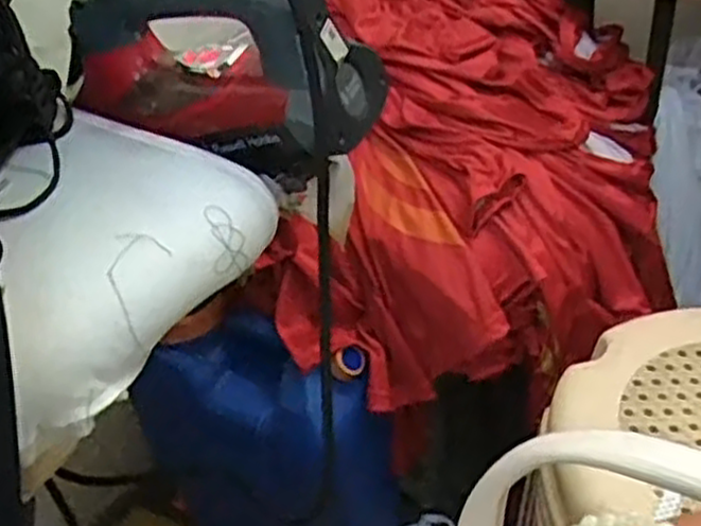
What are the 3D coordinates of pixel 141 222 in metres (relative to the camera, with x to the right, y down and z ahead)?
(-0.131, -0.026, 0.506)

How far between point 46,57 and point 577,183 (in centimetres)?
62.6

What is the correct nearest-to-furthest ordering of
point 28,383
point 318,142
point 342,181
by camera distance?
point 28,383
point 318,142
point 342,181

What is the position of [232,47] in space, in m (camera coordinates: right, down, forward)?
(-0.092, -0.169, 0.625)

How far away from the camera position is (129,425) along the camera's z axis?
3.565 feet

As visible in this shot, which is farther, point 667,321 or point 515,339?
point 515,339

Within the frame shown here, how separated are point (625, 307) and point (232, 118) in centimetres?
54.4

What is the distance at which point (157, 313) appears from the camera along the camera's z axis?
0.481m

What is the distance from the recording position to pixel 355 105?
0.591m

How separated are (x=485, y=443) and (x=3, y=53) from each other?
2.528 feet

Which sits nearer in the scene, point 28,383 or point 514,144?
point 28,383

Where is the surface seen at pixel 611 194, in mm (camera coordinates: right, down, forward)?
(301, -79, 923)

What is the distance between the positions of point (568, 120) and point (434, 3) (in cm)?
22.7

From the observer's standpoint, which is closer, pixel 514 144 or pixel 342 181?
pixel 342 181

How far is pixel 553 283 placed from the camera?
0.860 metres

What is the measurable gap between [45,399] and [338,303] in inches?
19.88

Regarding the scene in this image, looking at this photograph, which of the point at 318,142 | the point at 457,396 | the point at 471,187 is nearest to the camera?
the point at 318,142

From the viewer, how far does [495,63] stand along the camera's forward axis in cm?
94.8

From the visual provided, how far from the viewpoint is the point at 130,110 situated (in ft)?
2.117

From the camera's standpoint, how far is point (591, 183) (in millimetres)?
916

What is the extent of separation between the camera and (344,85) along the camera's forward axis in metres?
0.583

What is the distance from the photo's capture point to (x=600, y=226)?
911mm

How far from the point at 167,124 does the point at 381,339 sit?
39.8 centimetres
